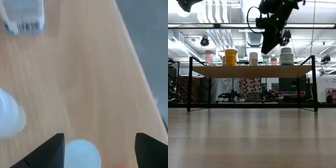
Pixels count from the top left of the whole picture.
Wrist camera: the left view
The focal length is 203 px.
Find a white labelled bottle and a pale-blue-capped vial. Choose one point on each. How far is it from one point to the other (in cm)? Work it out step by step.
White labelled bottle: pixel (22, 15), depth ≈ 16.8 cm
Pale-blue-capped vial: pixel (81, 162), depth ≈ 12.2 cm
Gap in the image plane ≈ 12.2 cm
Depth gap = 16.8 - 12.2 = 4.6 cm
Total distance = sqrt(gap in the image plane^2 + depth gap^2) = sqrt(12.2^2 + 4.6^2) = 13.0 cm
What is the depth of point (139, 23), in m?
1.293
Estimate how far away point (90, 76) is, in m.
0.196
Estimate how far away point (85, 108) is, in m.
0.190
